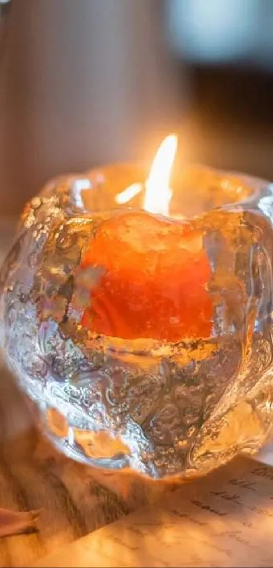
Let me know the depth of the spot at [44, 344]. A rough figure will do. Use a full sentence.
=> Relative to the camera, the spot at [44, 344] sits at a depth of 32 centimeters.
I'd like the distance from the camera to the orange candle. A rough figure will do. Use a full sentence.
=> The orange candle appears at a camera distance of 32 centimeters.
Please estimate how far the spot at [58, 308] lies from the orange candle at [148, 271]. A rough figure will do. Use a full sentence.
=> The real-world distance between the spot at [58, 308] and the orange candle at [148, 271] is approximately 3 centimeters.
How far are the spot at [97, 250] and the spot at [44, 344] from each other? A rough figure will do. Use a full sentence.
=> distance from the spot at [97, 250] to the spot at [44, 344] is roughly 3 centimeters
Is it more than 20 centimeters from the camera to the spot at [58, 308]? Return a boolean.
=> True
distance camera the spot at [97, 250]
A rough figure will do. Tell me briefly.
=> The scene depth at the spot at [97, 250] is 32 centimeters.
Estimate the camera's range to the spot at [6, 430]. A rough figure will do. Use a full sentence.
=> Looking through the camera, the spot at [6, 430] is about 36 centimeters away.
